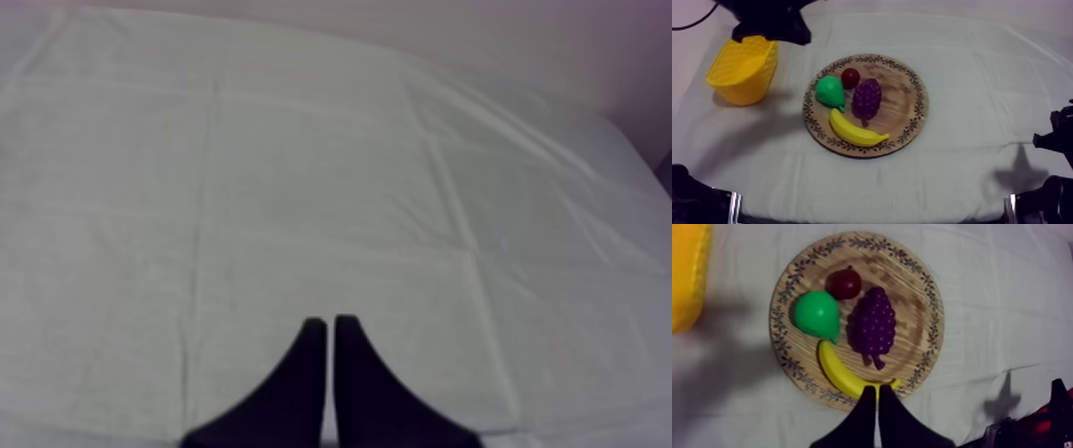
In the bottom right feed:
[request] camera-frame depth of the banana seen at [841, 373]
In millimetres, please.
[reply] 354mm
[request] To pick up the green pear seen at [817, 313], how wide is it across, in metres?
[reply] 0.068m
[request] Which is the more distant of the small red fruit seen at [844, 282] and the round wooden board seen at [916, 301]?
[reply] the round wooden board
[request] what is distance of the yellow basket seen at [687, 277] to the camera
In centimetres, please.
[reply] 20.8cm
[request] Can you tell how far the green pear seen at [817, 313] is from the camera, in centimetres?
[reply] 32.1cm
